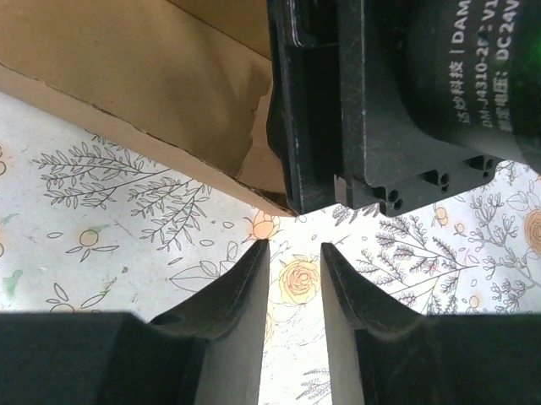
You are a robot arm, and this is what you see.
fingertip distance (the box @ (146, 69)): 5.4 inches
